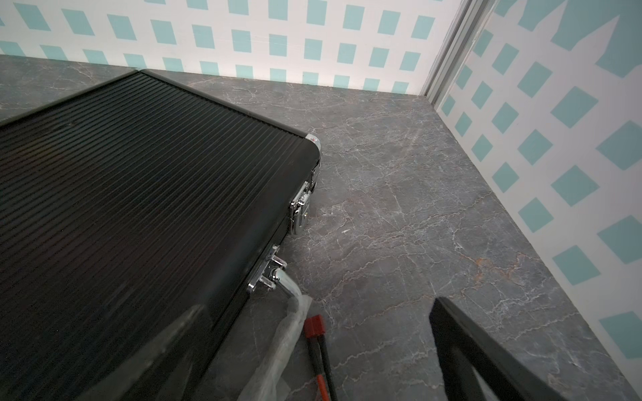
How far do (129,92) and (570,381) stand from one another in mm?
407

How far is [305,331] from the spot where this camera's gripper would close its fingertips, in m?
0.072

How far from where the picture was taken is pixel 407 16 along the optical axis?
0.381m

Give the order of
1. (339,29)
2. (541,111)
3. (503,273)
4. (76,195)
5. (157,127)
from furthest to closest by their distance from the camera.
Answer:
(339,29), (541,111), (503,273), (157,127), (76,195)

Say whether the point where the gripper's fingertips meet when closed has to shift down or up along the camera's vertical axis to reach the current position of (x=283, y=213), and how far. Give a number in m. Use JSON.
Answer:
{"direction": "up", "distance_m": 0.039}

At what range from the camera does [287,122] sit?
1.045 feet

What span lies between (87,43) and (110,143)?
14.64 inches

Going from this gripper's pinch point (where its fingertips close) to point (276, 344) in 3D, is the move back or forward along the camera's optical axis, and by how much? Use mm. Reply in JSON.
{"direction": "forward", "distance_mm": 56}

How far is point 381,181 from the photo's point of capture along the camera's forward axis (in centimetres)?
26.6

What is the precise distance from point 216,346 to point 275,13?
1.408 ft

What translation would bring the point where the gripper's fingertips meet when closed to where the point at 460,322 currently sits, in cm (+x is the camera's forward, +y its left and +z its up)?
(-2.4, -4.5, 1.3)

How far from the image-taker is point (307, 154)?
18.1cm

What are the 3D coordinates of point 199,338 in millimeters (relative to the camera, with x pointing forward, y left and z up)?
(93, 48, -55)

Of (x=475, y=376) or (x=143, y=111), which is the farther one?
(x=143, y=111)

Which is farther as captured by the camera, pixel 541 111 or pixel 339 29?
pixel 339 29

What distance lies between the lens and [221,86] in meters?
0.356

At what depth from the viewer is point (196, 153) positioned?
16.3cm

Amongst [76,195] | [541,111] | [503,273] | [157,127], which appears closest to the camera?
[76,195]

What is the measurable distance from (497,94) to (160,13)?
21.03 inches

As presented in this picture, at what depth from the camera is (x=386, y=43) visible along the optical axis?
16.02 inches

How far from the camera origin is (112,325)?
93 mm

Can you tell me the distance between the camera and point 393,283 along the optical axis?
0.189 meters

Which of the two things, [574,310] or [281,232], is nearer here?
[281,232]

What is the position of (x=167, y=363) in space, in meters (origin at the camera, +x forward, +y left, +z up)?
(0.076, 0.050, -0.054)

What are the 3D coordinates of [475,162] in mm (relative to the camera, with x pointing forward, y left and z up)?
(365, -260, 49)

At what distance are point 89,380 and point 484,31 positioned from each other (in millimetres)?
550

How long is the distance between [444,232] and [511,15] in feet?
1.065
